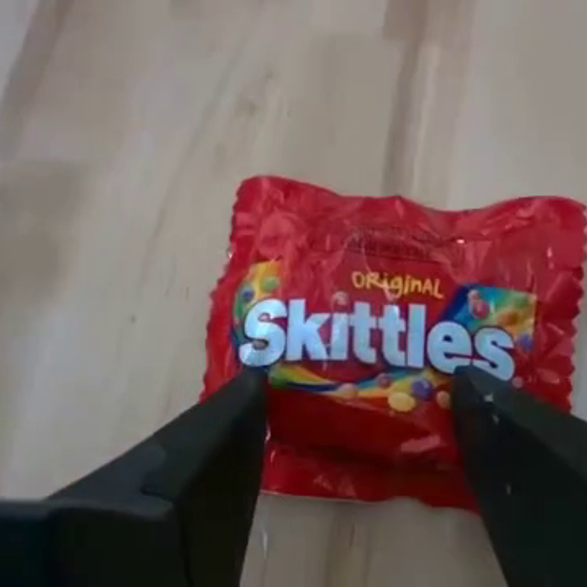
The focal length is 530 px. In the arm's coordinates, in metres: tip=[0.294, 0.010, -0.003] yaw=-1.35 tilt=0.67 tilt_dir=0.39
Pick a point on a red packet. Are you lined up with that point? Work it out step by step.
Red packet: at (400, 333)
Where the gripper would land, going straight down: (363, 390)
Gap right in the image ≈ 0.008 m
Gap up in the image ≈ 0.011 m
Image right, in the arm's axes = (cos(yaw), sin(yaw)) = (cos(-1.35), sin(-1.35)) = (0.219, -0.976)
Image up, in the arm's axes = (-sin(yaw), cos(yaw)) = (0.976, 0.219)
Move = gap right · image right + gap up · image up = 0.008 · (0.219, -0.976) + 0.011 · (0.976, 0.219) = (0.012, -0.005) m
New position = tip + move = (0.294, 0.010) + (0.012, -0.005) = (0.306, 0.005) m
Length of the move = √(0.012² + (-0.005)²) = 0.013 m
Lined up (within 0.02 m)? 0.013 < 0.02, so yes
